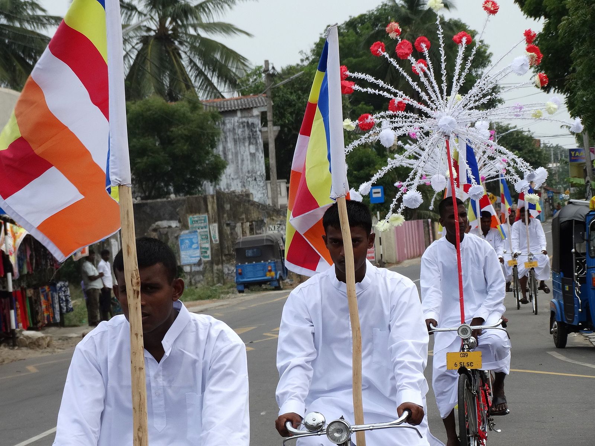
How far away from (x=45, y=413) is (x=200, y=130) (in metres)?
22.9

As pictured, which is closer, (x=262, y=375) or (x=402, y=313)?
(x=402, y=313)

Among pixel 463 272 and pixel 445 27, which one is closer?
pixel 463 272

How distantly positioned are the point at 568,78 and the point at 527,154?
41.8 metres

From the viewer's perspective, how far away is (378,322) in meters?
4.34

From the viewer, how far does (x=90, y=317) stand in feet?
62.7

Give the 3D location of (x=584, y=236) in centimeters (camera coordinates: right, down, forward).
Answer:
(396, 18, 1080)

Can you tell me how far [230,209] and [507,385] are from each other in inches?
906

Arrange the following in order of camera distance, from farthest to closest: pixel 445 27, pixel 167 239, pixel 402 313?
pixel 445 27
pixel 167 239
pixel 402 313

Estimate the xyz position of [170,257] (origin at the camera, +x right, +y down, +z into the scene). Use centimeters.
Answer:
(-55, 15, 343)

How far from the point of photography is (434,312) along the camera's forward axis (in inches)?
259

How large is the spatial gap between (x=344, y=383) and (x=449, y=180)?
13.7 feet

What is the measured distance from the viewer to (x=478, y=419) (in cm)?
593

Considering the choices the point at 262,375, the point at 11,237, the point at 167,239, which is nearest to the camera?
the point at 262,375

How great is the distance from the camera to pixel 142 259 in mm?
3322

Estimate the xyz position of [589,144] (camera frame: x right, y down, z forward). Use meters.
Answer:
(11.73, -3.16, 31.48)

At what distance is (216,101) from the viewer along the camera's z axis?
37969mm

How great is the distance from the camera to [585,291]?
35.8 ft

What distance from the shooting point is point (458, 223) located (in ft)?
22.2

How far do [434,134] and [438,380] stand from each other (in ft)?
6.88

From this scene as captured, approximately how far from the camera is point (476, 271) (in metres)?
6.96

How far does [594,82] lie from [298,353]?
11091 millimetres

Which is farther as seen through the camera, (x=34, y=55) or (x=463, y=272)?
(x=34, y=55)
